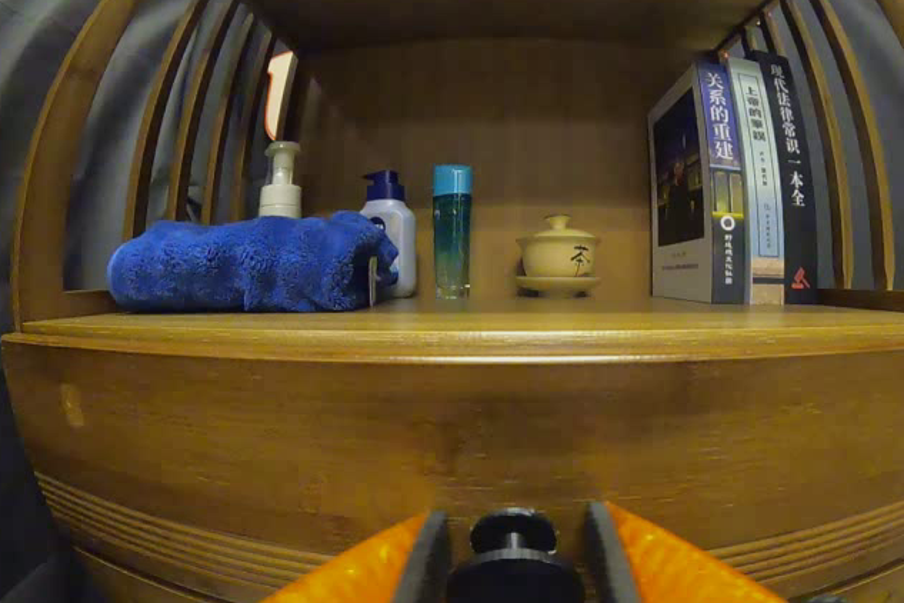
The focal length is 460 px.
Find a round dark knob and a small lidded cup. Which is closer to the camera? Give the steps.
Round dark knob: pixel (514, 579), depth ≈ 11.8 cm
Small lidded cup: pixel (559, 255), depth ≈ 45.4 cm
Depths: 11.8 < 45.4
Closer: round dark knob
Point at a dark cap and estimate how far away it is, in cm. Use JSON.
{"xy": [383, 186], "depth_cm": 46.8}
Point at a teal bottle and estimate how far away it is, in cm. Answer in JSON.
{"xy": [450, 229], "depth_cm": 47.2}
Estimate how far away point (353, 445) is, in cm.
14.6
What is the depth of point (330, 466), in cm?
14.6
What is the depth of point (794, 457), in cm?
15.0
